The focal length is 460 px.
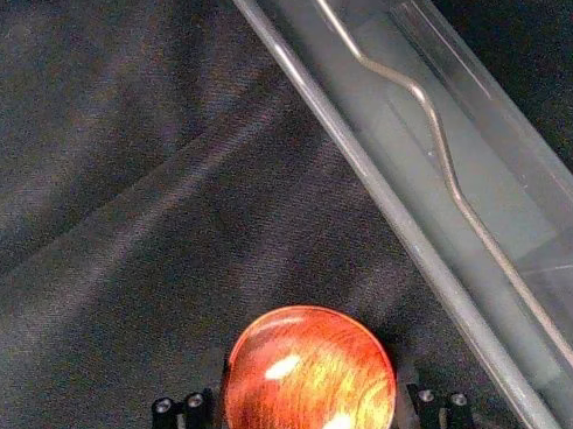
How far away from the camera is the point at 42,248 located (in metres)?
0.207

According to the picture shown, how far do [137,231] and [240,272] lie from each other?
51mm

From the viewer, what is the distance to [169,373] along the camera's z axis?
19.7 centimetres

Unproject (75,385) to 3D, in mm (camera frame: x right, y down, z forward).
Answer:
(-91, 74, 198)

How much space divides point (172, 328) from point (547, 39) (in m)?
0.216

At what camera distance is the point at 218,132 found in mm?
215

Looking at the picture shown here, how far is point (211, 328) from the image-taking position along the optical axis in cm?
19.9

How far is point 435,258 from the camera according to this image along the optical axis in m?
0.187

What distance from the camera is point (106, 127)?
217 mm

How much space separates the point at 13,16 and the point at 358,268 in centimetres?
21.5

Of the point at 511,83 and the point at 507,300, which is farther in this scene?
the point at 511,83

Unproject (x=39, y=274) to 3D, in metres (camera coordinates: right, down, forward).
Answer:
(-0.112, 0.027, 0.205)

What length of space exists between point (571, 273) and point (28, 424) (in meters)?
0.214

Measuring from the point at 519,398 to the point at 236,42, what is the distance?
195 millimetres

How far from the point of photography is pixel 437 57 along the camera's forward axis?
0.206 meters

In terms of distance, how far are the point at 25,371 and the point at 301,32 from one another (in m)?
0.195

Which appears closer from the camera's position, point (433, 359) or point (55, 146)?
point (433, 359)

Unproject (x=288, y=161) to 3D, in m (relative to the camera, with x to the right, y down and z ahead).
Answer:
(0.001, -0.024, 0.210)

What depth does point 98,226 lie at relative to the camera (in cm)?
20.8

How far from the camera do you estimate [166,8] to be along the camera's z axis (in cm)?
22.7
